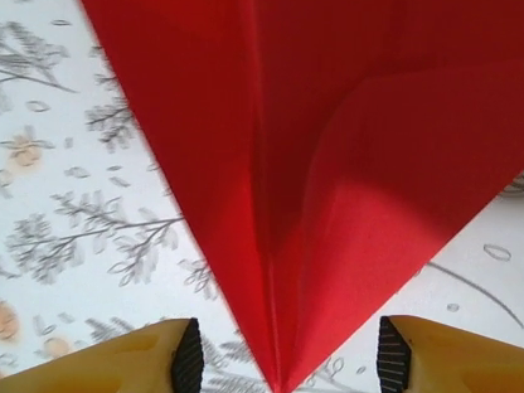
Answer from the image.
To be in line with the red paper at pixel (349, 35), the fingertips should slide 1.3 centimeters right.
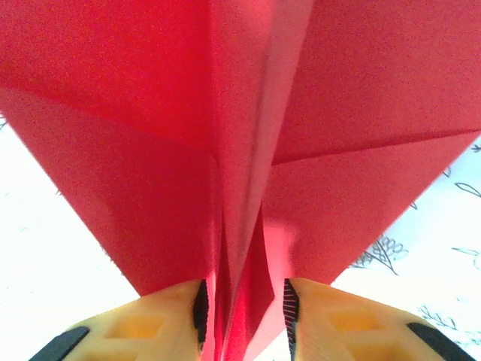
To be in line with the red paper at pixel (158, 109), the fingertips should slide 2.3 centimeters left.
